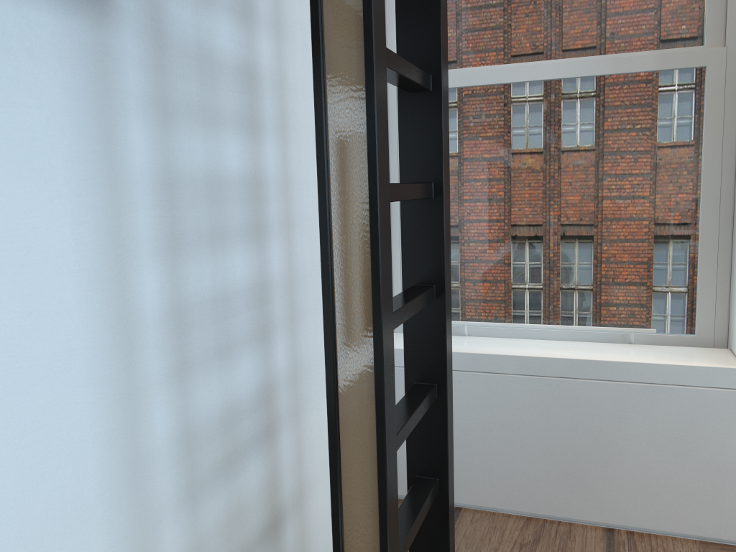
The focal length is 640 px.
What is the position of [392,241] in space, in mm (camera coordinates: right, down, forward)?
(113, -163, 2989)

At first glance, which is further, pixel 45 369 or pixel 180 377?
pixel 180 377

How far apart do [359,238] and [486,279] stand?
1782 millimetres

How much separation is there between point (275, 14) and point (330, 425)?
1.26 m

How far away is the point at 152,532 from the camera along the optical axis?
54.8 inches

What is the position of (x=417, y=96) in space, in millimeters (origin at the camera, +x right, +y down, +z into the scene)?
(126, -458, 1626)

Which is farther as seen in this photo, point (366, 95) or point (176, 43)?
point (176, 43)

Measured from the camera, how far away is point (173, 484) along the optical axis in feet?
4.80

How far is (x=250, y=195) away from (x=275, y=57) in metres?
0.45

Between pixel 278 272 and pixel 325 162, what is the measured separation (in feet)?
2.66

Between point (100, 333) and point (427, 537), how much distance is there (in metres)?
1.08

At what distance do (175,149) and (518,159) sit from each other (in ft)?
5.62

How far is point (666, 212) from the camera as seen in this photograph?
102 inches

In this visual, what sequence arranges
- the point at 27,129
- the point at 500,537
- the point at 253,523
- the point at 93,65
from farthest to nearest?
the point at 500,537 > the point at 253,523 > the point at 93,65 > the point at 27,129

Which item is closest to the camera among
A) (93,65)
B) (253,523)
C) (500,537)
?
(93,65)

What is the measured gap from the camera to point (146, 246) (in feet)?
4.46

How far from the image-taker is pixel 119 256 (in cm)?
128

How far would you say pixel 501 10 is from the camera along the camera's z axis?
2.73 m

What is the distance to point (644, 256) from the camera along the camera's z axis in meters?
2.64

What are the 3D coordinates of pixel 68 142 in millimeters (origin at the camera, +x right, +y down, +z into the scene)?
(-543, -242, 1156)

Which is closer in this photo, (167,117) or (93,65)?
(93,65)

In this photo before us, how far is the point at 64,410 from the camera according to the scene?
1157 millimetres

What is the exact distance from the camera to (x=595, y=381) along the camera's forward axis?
2.45 meters
